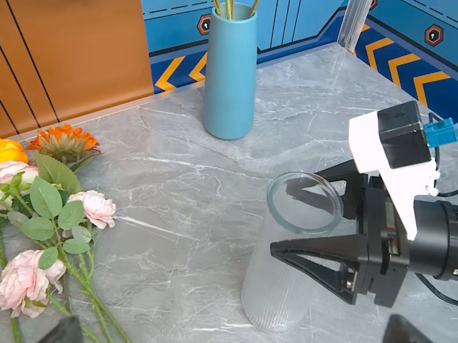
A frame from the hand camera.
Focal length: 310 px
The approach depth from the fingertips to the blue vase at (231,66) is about 17 in.
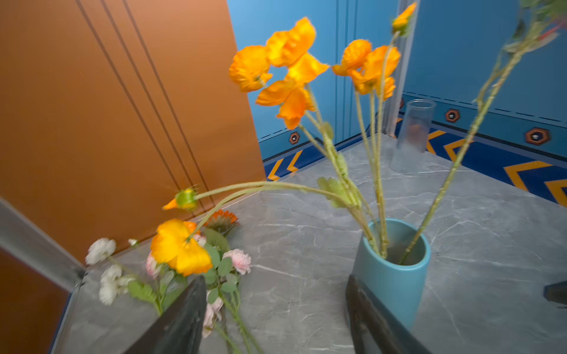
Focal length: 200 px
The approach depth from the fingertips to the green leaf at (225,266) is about 9 in.
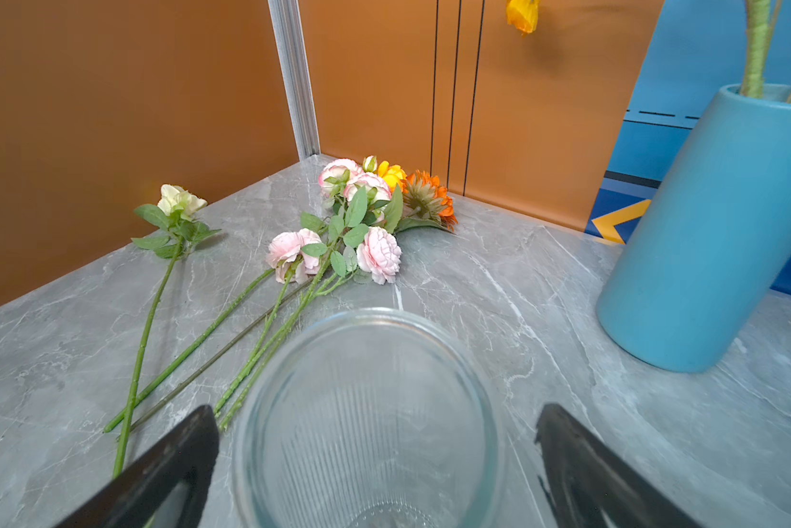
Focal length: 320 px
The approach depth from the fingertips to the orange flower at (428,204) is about 15 in.
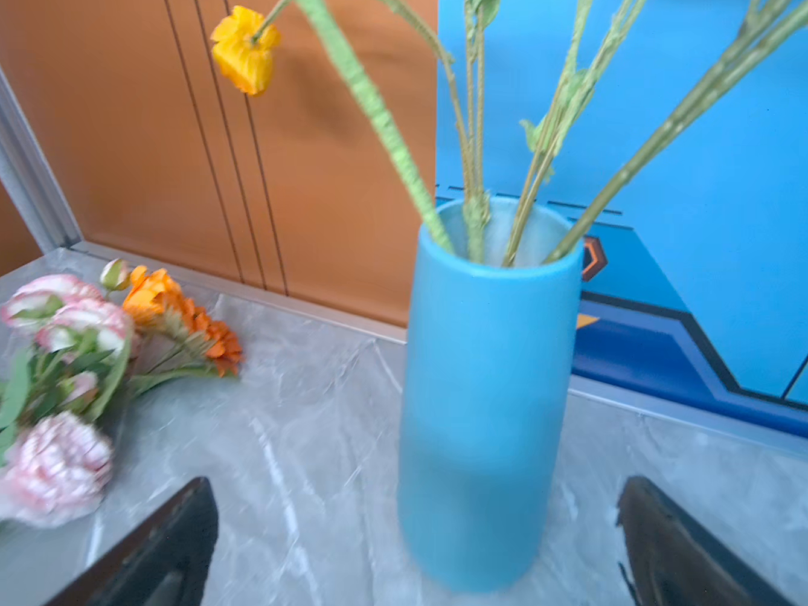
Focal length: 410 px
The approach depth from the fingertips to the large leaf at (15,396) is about 6 in.
